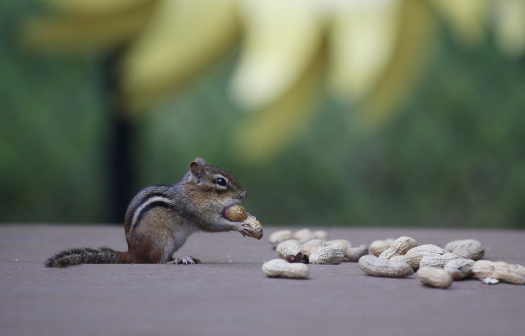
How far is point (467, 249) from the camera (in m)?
3.728
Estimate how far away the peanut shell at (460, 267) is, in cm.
359.0
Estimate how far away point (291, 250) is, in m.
3.686
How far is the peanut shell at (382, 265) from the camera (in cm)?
359.9
